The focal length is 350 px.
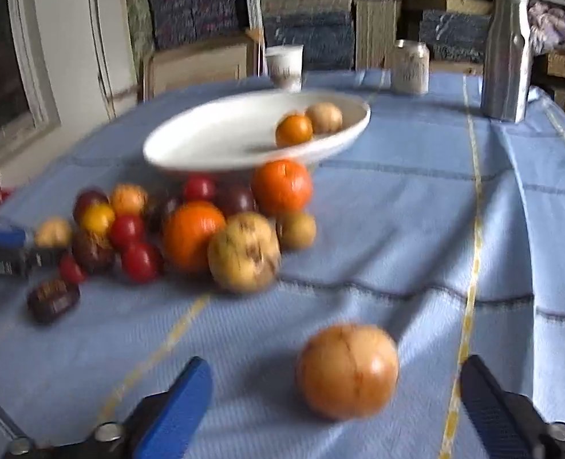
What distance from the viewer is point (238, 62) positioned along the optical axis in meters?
1.41

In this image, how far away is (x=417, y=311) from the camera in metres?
0.17

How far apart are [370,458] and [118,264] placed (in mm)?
230

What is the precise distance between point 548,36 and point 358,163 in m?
1.21

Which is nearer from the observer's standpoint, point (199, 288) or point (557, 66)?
point (199, 288)

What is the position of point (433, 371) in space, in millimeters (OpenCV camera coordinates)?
(70, 66, 144)

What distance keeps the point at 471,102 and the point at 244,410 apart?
568 millimetres

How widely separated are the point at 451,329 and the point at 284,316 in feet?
0.30

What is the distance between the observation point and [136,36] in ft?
5.00

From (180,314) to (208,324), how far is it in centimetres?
2.2

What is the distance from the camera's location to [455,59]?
115.2cm

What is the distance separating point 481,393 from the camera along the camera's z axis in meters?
0.08

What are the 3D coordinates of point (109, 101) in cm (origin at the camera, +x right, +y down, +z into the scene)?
(-86.3, -63.5, 150.7)

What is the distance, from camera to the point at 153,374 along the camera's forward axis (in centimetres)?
16.3

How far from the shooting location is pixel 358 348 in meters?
0.13

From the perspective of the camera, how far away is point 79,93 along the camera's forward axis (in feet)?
4.40

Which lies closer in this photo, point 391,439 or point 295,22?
point 391,439

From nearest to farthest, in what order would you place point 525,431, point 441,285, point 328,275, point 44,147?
point 525,431, point 441,285, point 328,275, point 44,147

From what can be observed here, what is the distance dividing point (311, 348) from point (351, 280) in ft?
0.26

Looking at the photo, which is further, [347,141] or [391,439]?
[347,141]

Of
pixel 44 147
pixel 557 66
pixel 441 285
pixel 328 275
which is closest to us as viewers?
pixel 441 285

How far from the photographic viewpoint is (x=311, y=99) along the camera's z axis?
46.1 centimetres

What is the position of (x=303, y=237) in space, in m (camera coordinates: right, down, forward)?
(0.013, 0.005, 0.230)
